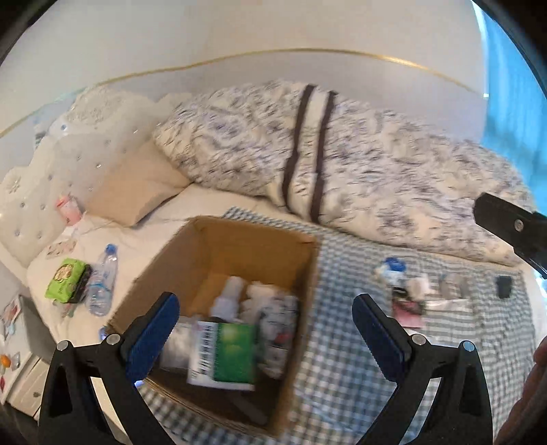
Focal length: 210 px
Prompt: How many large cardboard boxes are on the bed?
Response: Just one

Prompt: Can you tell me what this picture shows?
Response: A cardboard box with several items inside sits on a bed with a checked sheet and a patterned cover, with small objects scattered around and dark gripper parts in the foreground.

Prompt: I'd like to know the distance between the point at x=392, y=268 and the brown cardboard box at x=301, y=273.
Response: 223 millimetres

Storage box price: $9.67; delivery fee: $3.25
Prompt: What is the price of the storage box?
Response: The storage box costs $9.67.

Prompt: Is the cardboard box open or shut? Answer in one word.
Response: Open

